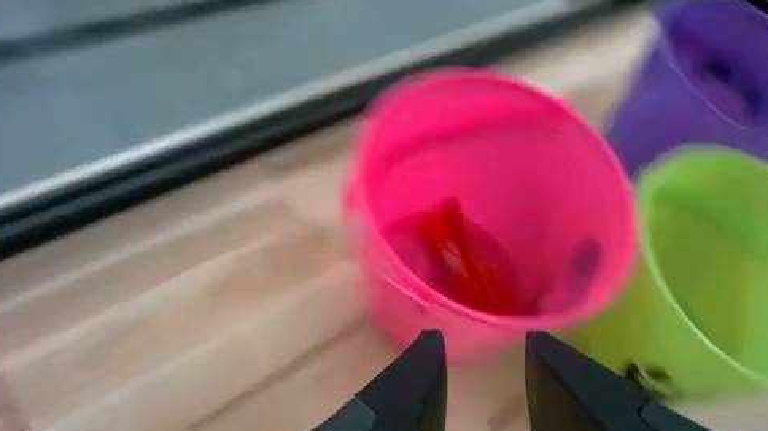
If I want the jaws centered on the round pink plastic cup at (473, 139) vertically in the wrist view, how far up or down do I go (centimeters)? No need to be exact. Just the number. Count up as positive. 2
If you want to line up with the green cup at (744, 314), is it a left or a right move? right
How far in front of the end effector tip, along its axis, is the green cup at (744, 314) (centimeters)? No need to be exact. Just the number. 22
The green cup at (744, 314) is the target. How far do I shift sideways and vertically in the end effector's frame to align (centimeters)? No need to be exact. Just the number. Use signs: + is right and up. (20, -10)
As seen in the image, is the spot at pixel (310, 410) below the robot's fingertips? yes
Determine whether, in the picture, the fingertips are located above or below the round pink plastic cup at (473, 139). below
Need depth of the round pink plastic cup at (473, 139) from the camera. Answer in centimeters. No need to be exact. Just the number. 31
